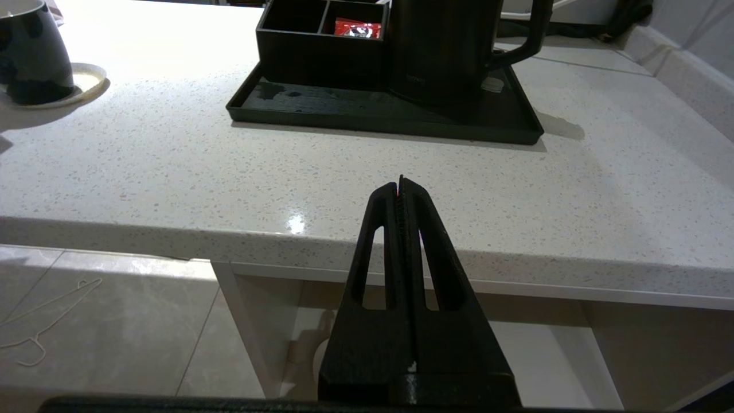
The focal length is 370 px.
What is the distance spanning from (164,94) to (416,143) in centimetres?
30.6

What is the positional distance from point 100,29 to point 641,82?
80.2cm

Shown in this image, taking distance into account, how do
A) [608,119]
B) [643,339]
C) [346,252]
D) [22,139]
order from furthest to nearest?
[643,339] > [608,119] > [22,139] > [346,252]

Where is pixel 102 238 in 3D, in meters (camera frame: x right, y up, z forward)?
(-0.228, -0.026, 0.318)

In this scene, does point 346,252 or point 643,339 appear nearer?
point 346,252

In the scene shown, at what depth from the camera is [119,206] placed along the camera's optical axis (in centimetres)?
31.5

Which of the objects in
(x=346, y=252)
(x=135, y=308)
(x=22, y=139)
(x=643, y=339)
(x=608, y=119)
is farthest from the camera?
(x=135, y=308)

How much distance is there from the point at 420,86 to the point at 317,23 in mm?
200

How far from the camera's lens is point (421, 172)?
13.91 inches

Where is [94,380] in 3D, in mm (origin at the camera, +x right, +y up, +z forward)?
(-805, -507, 1087)

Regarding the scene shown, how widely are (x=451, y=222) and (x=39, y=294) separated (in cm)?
157.3

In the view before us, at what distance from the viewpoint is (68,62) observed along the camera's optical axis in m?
0.44

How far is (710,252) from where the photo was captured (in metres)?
0.29

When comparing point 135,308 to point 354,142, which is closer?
point 354,142

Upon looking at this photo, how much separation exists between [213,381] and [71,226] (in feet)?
3.09

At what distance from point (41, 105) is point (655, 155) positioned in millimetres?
673

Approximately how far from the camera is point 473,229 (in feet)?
1.00

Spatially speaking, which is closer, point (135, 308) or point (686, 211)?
point (686, 211)

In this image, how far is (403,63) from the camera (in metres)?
0.45

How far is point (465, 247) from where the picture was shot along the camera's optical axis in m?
0.29

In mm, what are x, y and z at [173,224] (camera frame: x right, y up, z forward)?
(-160, -14, 305)

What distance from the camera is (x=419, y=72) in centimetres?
44.8

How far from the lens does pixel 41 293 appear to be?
1.28m
